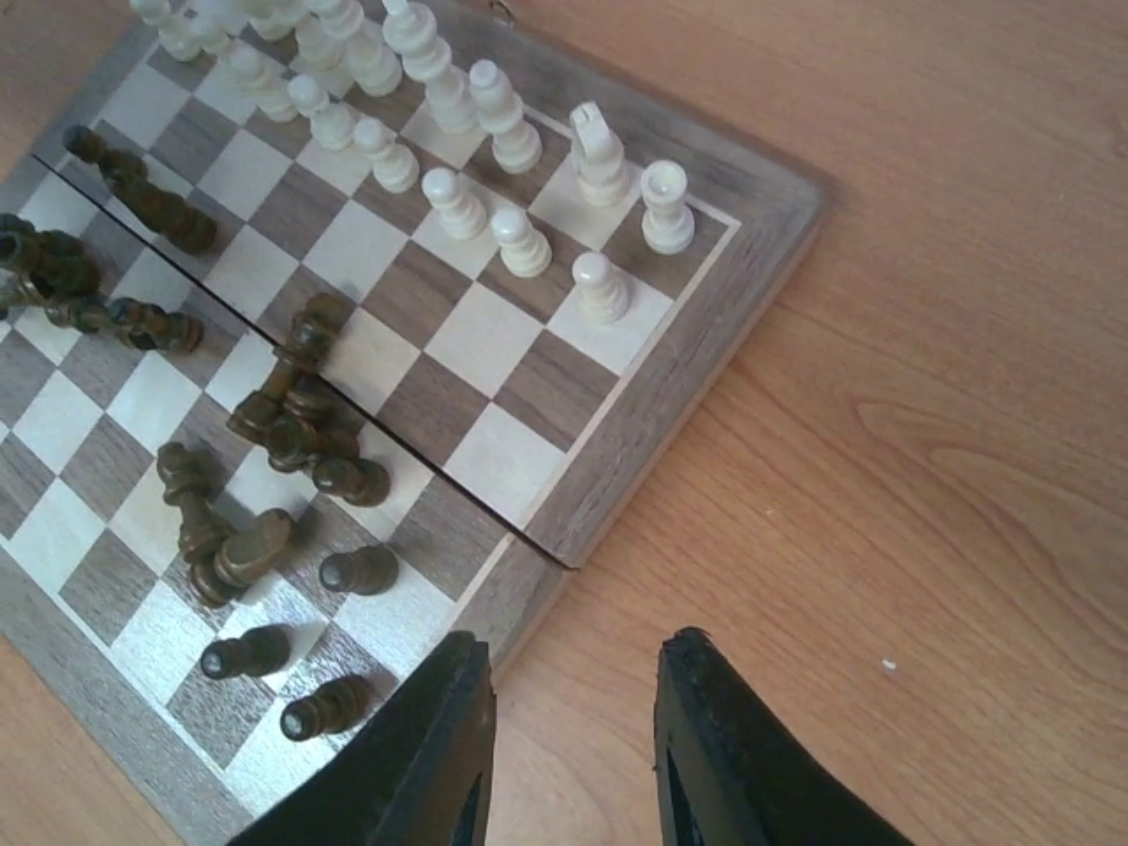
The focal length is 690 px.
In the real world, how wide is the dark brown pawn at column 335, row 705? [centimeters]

1.3 centimeters

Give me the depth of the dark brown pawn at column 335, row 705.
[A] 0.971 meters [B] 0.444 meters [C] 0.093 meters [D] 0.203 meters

[D] 0.203 meters

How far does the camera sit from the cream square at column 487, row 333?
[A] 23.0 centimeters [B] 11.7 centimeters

[A] 23.0 centimeters

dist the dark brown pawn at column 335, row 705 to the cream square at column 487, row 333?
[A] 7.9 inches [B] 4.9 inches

[B] 4.9 inches

